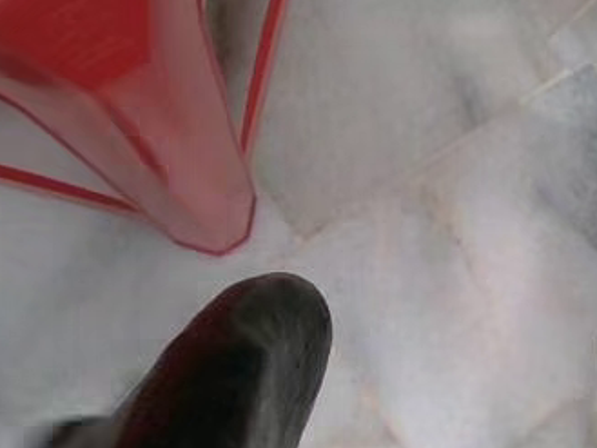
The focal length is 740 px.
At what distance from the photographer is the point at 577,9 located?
2.234 feet

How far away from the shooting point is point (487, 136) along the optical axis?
2.188 feet

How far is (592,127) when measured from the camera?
26.54 inches

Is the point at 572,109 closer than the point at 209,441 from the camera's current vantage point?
No

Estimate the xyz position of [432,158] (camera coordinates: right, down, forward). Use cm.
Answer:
(12.5, -6.1, 66.2)

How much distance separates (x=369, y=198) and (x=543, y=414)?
0.861 ft

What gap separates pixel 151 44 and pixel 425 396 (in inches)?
18.89

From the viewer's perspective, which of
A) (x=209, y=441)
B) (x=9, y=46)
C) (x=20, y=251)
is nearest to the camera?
(x=209, y=441)

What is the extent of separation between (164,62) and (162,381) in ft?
0.679

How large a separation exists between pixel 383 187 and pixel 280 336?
0.582 m

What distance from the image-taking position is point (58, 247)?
636 mm

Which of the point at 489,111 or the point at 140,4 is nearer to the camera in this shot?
the point at 140,4

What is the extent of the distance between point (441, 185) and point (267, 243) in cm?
16.9

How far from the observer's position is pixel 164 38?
25.0 cm

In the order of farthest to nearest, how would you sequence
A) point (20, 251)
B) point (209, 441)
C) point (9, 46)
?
1. point (20, 251)
2. point (9, 46)
3. point (209, 441)

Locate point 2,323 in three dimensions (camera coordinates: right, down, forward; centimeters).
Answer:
(-24.4, 8.4, 63.1)

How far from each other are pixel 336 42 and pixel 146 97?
42.3cm

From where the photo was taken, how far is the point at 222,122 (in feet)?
1.315

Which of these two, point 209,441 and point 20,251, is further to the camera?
point 20,251

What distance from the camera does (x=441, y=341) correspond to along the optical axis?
2.119 ft

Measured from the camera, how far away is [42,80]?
23.1 centimetres

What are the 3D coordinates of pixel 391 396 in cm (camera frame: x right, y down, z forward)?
(8.3, 15.6, 63.7)

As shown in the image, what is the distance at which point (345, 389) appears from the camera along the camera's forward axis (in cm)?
63.5
